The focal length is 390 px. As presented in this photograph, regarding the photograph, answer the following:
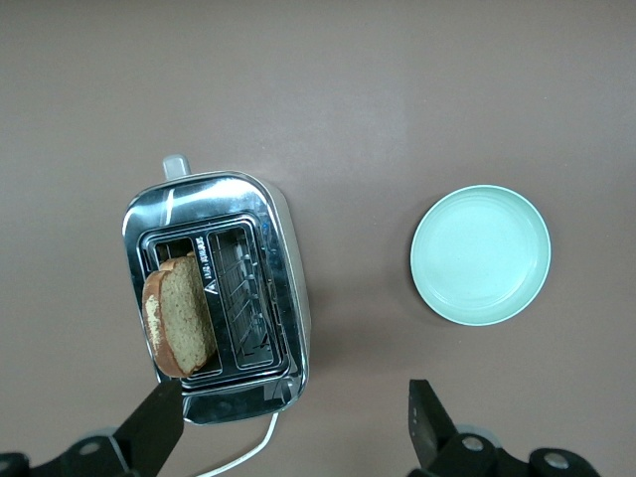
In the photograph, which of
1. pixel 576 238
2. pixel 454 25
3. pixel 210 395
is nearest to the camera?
pixel 210 395

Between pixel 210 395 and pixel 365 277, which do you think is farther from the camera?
pixel 365 277

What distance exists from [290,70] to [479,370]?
51.4cm

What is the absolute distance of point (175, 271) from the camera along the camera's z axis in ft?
1.177

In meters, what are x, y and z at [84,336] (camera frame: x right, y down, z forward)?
(-0.348, 0.138, 0.562)

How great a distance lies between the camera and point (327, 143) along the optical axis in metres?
0.536

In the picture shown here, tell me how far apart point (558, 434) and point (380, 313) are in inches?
13.49

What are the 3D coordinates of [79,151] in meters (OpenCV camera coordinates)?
(-0.336, -0.127, 0.532)

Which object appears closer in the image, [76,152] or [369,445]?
[76,152]

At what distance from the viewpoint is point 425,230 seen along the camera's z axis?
0.543 meters

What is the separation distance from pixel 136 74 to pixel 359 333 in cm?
47.9

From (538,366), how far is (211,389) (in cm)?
48.1

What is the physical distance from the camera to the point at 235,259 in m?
0.399

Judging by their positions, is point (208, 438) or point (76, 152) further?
point (208, 438)

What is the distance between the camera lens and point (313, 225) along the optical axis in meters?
0.549

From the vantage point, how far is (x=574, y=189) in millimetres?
548

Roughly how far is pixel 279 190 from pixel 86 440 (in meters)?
0.455

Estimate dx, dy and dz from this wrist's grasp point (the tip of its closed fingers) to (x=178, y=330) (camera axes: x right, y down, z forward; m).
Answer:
(-0.118, 0.016, 0.180)

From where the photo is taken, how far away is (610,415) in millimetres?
588

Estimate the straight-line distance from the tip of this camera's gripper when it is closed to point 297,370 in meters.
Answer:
0.231

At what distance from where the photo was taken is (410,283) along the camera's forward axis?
0.560 m

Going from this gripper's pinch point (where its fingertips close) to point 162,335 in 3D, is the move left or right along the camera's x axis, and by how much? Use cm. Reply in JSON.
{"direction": "left", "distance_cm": 12.4}

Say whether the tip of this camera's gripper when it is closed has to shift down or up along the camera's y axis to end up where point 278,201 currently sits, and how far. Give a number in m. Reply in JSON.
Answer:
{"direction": "up", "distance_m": 0.109}

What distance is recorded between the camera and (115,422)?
578mm

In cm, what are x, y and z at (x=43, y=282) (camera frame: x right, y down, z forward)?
(-40.2, 5.8, 55.2)

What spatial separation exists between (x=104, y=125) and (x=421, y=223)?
18.02 inches

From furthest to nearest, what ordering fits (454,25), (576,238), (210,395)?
(576,238), (454,25), (210,395)
